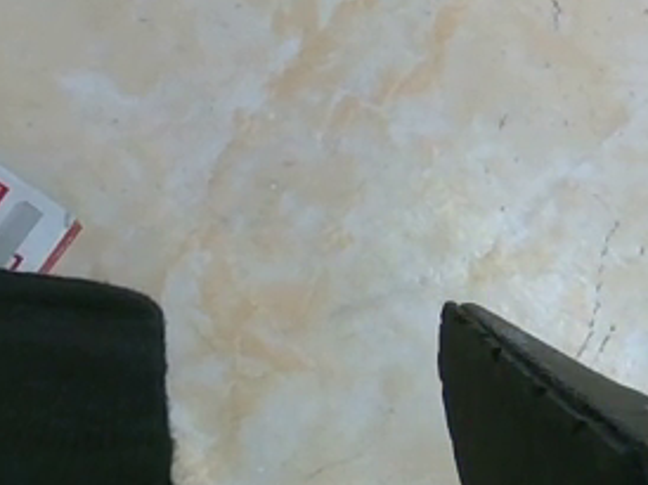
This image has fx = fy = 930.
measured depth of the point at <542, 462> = 4.5 inches
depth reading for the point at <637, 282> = 13.0 inches
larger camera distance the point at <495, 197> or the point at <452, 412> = The point at <495, 197>
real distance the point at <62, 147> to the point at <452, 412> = 7.5 inches
